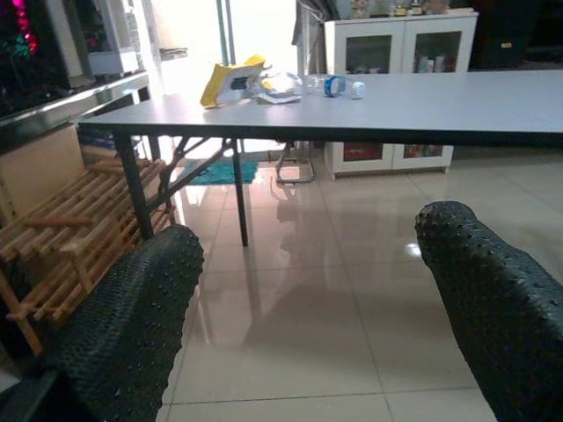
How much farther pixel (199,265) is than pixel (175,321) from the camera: 2.2 centimeters.
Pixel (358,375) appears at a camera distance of 93.7 centimeters.
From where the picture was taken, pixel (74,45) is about 120.2 centimeters away.
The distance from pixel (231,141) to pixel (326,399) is 86.2 centimeters.
